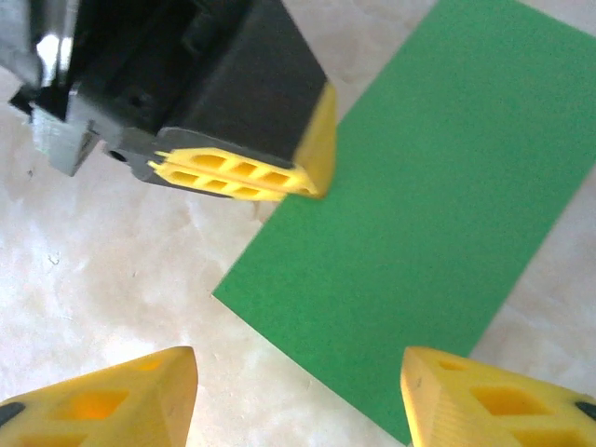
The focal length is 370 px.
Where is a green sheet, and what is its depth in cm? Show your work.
Location: (467, 148)
Edge pixels: (342, 123), (526, 262)
Apparent size = √((526 - 342)² + (262 - 123)²) = 231 px
Actual size ≈ 9.7 cm
Distance from the camera = focal length × actual size / apparent size = 370 × 9.7 / 231 = 15.5 cm
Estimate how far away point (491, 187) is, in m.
0.154
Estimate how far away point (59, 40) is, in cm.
8.0
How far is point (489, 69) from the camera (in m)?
0.167
